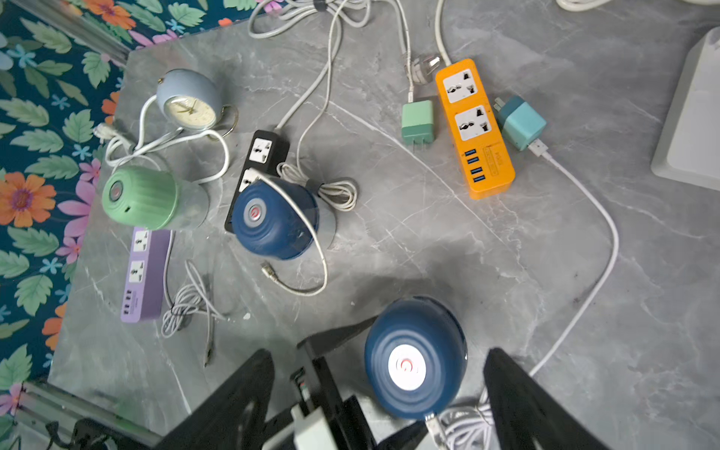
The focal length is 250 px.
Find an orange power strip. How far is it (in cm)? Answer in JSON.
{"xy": [486, 164], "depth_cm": 28.6}
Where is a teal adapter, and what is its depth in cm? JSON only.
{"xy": [521, 122], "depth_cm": 27.6}
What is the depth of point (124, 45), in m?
0.634
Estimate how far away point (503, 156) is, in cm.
28.1
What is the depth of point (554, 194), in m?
0.285
